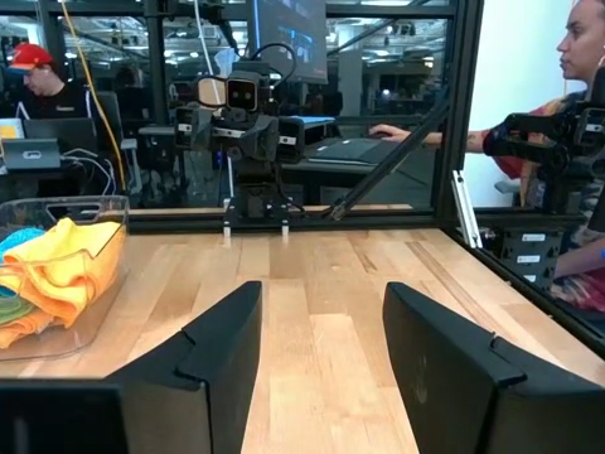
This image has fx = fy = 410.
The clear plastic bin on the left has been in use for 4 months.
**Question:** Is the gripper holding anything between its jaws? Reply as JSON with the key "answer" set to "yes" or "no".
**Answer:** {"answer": "no"}

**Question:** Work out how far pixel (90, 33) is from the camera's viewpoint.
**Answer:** Approx. 231cm

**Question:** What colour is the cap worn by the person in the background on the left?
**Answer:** Red

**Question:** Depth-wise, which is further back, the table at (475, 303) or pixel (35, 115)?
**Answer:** Pixel (35, 115)

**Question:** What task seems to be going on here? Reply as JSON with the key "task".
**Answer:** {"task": "unclear; possibly handling the cloths in the bin, but the gripper is open and holding nothing"}

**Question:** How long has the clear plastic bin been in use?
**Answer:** 4 months

